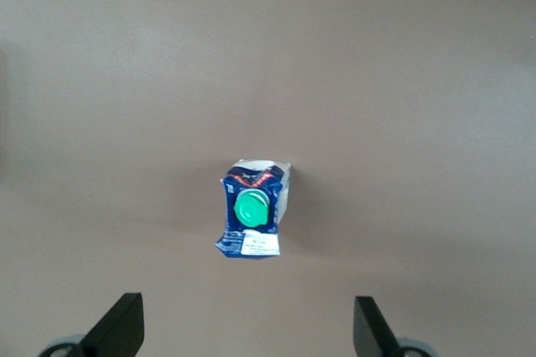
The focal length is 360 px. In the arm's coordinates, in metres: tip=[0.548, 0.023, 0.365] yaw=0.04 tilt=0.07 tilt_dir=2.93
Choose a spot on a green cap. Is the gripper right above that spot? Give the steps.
Green cap: pixel (251, 205)
Going straight down, the gripper lands at: (275, 218)
Gap right in the image ≈ -0.020 m
Gap up in the image ≈ 0.015 m
Image right, in the arm's axes = (cos(yaw), sin(yaw)) = (cos(0.04), sin(0.04)) = (0.999, 0.040)
Image up, in the arm's axes = (-sin(yaw), cos(yaw)) = (-0.040, 0.999)
Move = gap right × image right + gap up × image up = -0.020 × (0.999, 0.040) + 0.015 × (-0.040, 0.999) = (-0.021, 0.014) m
Goal = tip + move = (0.548, 0.023) + (-0.021, 0.014) = (0.527, 0.037) m
Distance to move = √((-0.021)² + 0.014²) = 0.025 m
Lined up (within 0.02 m)? 0.025 ≥ 0.02, so no
